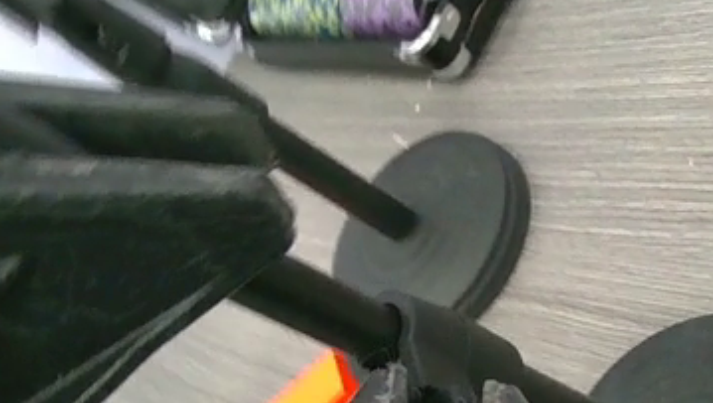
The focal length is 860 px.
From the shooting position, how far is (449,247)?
36.6 cm

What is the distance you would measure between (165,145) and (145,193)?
0.016 m

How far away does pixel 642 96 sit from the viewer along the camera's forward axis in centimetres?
34.9

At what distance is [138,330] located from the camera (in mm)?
129

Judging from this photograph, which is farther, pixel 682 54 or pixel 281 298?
pixel 682 54

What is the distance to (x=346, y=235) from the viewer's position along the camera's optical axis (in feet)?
1.394

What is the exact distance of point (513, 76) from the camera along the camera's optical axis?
1.367 feet

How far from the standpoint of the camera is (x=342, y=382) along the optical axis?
382mm

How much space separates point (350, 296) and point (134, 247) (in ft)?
0.144

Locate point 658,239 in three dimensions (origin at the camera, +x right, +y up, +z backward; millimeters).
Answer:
(112, -14, -308)

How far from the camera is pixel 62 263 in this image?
0.396ft

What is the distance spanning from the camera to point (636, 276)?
1.011 feet

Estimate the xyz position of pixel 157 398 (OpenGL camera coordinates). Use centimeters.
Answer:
(-11.8, -11.8, -52.1)

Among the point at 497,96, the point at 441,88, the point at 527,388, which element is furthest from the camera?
the point at 441,88

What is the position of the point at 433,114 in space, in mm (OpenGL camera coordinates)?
(41, 44, -448)

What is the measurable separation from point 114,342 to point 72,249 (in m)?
0.017

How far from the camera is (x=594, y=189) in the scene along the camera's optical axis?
343mm

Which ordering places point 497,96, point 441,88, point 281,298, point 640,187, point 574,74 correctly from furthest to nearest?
point 441,88 > point 497,96 > point 574,74 > point 640,187 > point 281,298

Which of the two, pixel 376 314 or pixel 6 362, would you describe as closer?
pixel 6 362

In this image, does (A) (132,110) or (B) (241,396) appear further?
(B) (241,396)

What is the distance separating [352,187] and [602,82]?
11.8 centimetres

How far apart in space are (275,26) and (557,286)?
0.933 ft

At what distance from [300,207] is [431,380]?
35.8 cm
